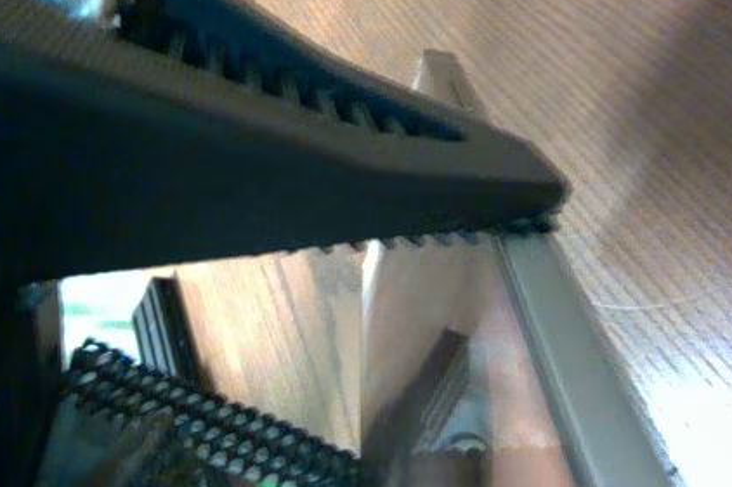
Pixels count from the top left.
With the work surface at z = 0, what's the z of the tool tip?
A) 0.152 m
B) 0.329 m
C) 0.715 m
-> A)
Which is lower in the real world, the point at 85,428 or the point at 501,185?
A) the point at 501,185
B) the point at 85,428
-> A)
